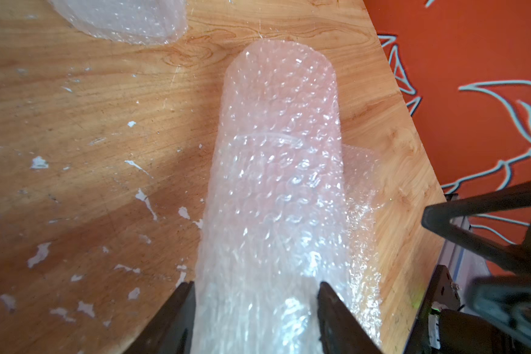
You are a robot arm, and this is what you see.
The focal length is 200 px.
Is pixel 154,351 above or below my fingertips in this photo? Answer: below
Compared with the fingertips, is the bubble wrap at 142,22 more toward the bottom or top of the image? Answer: top
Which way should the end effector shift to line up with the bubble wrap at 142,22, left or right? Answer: left
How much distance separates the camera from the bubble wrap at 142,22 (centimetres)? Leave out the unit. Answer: 15.3
